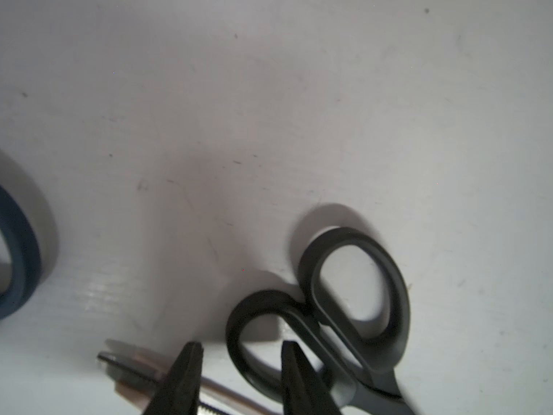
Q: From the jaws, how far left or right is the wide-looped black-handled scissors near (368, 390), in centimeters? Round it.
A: It's 6 cm right.
